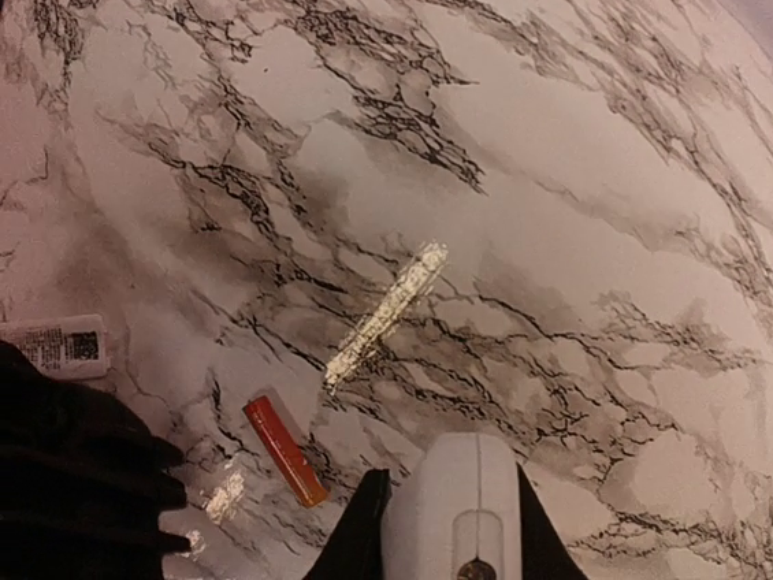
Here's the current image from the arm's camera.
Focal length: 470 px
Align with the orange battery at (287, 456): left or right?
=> left
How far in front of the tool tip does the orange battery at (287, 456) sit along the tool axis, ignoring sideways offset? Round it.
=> 0.04 meters
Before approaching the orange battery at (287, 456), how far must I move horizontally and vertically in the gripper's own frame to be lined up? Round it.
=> left by 0.05 meters, down by 0.04 meters
